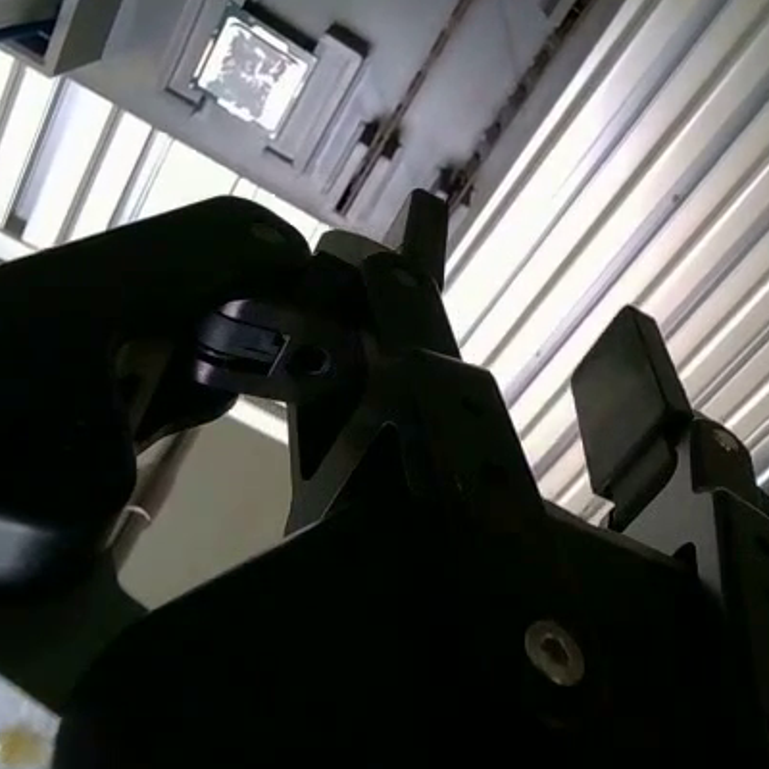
Determine whether the square silver processor is narrower than 3 inches.
=> yes
What's the distance to the square silver processor from the camera position?
=> about 11 inches
